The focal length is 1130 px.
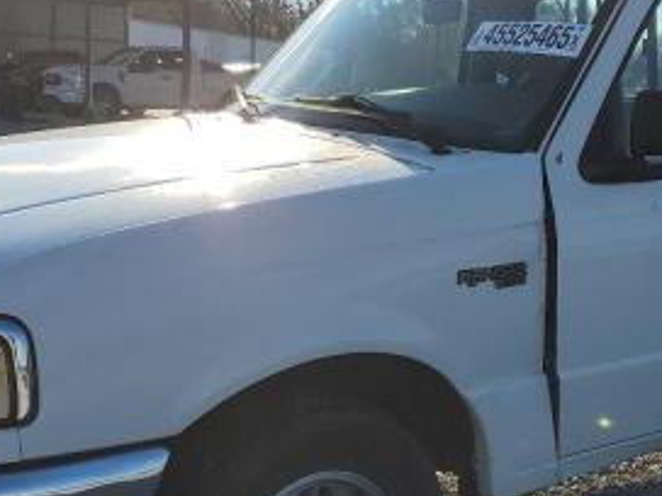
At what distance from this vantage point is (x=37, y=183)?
2.85 m

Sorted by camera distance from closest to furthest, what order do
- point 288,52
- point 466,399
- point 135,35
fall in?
point 466,399 → point 288,52 → point 135,35

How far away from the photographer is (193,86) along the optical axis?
27505 millimetres

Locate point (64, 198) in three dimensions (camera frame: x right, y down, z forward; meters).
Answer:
(-0.61, -0.11, 2.67)

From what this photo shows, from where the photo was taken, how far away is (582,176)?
2.99 meters

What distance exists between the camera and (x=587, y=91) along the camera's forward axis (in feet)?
10.0

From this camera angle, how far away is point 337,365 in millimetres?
2743

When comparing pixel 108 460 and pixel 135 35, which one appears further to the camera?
pixel 135 35

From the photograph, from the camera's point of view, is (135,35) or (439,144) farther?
(135,35)

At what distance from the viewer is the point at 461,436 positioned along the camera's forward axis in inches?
117

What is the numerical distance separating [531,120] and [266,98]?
108 cm

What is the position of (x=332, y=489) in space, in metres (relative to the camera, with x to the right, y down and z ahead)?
(0.00, 0.60, 2.77)

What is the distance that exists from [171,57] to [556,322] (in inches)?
1033

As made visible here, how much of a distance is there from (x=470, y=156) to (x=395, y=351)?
601 millimetres

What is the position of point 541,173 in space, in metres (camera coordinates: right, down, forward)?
(0.55, -0.19, 2.93)

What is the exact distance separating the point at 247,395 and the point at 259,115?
1329mm

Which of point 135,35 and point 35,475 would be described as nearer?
point 35,475

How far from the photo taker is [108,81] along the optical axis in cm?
2735

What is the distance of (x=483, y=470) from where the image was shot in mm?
2941

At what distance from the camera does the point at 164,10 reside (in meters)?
60.6

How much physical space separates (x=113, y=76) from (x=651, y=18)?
25.2 meters

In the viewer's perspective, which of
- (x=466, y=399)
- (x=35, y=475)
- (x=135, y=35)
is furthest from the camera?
(x=135, y=35)

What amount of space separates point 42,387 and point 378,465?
85 centimetres
